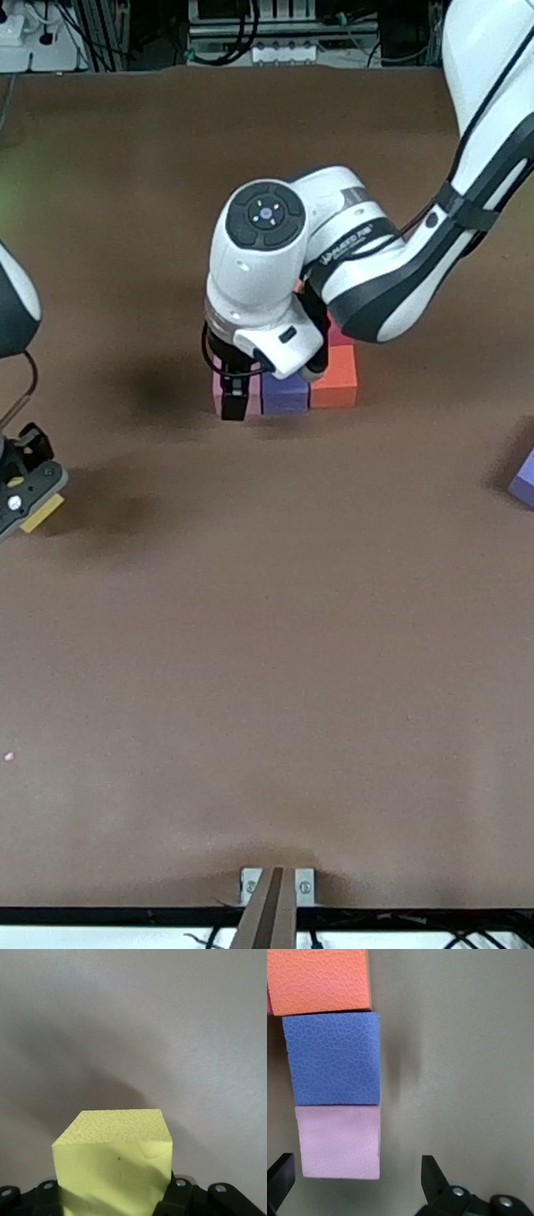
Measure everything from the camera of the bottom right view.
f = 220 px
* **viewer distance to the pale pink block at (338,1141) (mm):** 154
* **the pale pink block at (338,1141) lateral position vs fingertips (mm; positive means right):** -13
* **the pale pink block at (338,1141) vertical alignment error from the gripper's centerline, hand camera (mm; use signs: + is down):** -22
